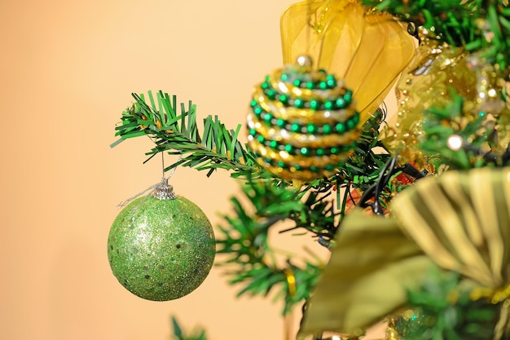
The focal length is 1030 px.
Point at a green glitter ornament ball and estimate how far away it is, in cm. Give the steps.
Position in the image: (161, 247)
Edge pixels: (109, 260), (213, 235)
Apparent size = sqrt((213 - 109)**2 + (260 - 235)**2) = 107 px
Physical size ~ 6.0 cm
Depth = focal length * physical size / apparent size = 1030 * 6.0 / 107 = 57.8 cm
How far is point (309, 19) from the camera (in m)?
0.50
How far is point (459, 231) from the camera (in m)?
0.38
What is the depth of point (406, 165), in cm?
47.9
